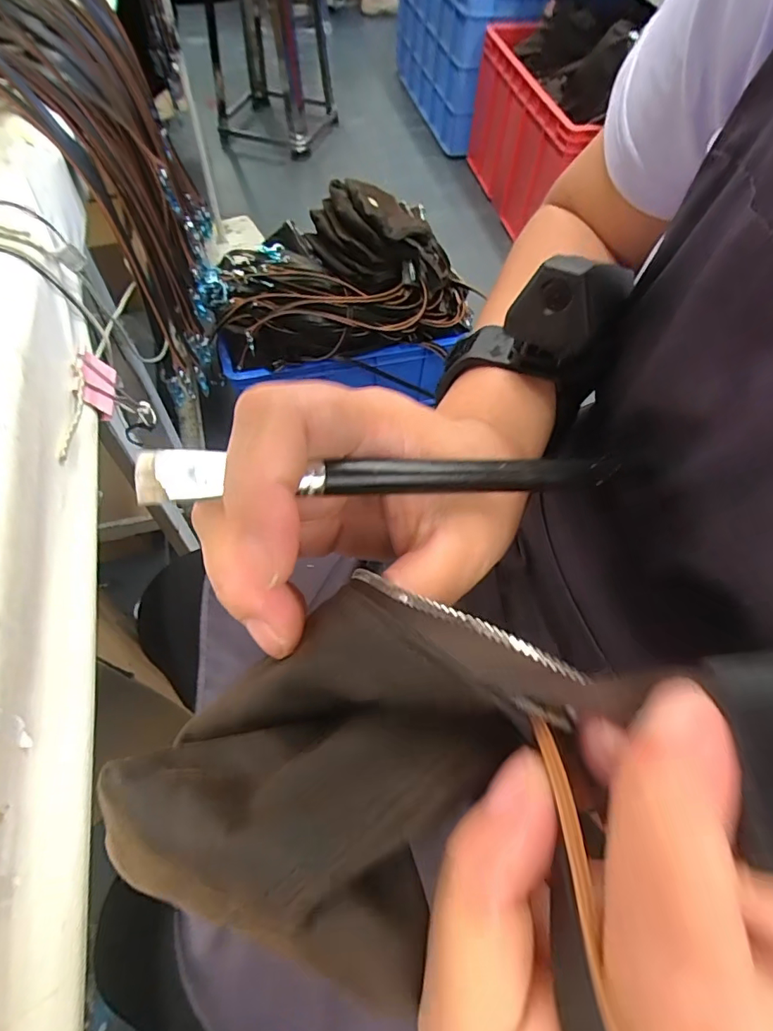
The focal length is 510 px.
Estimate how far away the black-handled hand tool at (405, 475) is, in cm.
14.1
